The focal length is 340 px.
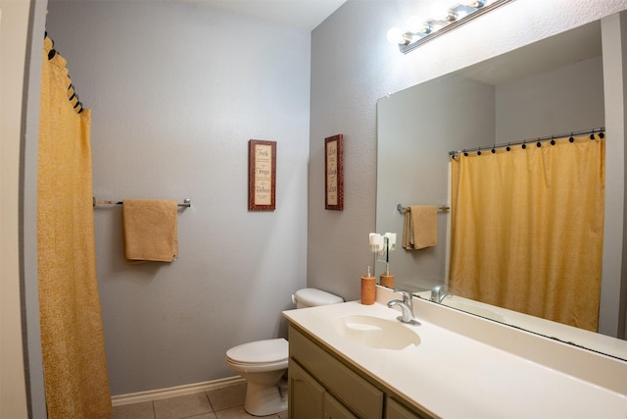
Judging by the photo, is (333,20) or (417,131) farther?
(333,20)

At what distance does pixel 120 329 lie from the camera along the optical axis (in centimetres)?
223

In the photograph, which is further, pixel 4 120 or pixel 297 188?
pixel 297 188

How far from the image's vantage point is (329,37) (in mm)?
2469

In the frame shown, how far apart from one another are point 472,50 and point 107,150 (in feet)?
7.00

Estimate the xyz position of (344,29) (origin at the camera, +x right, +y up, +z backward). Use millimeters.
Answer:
(206, 1196, -2297)

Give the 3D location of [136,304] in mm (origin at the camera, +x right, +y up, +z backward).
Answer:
(-1163, -625, -2264)

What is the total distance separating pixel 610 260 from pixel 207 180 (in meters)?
2.19

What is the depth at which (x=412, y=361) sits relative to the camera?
119cm

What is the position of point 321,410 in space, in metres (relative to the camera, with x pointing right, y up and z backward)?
(0.03, -0.82, -1.41)

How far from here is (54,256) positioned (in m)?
1.21

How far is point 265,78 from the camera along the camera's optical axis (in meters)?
2.59

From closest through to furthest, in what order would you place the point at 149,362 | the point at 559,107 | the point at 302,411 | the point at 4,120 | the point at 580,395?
1. the point at 4,120
2. the point at 580,395
3. the point at 559,107
4. the point at 302,411
5. the point at 149,362

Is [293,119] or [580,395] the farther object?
[293,119]

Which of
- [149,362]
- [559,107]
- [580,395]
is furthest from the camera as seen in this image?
[149,362]

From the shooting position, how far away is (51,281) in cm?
117

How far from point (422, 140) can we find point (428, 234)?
473 mm

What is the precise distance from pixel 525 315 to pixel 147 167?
7.34ft

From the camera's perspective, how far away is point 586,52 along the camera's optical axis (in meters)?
1.11

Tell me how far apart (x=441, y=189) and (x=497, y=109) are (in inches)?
16.7

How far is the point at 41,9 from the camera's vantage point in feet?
2.14

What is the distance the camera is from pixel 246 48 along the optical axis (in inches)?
99.4

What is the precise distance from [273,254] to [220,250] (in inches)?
15.8
